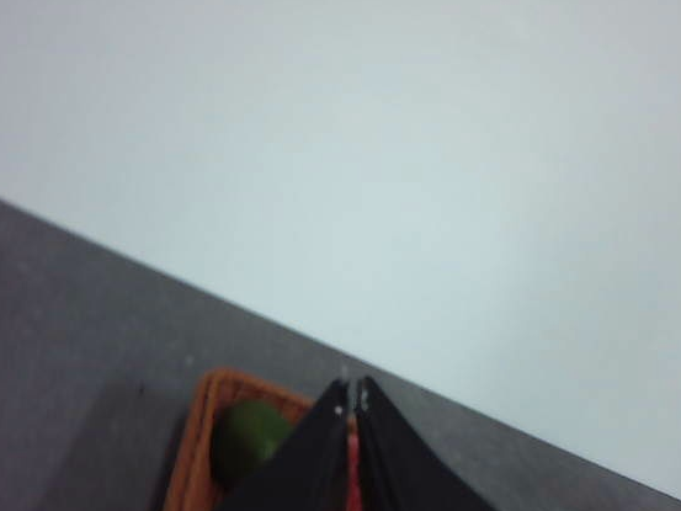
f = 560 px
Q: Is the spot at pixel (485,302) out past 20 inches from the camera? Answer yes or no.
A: yes
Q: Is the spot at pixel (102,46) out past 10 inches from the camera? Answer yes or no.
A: yes
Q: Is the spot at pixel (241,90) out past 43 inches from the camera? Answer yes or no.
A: no
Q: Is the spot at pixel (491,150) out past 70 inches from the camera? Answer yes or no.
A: no
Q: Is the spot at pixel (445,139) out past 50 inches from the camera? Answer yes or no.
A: no
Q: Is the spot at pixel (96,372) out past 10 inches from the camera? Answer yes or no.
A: yes
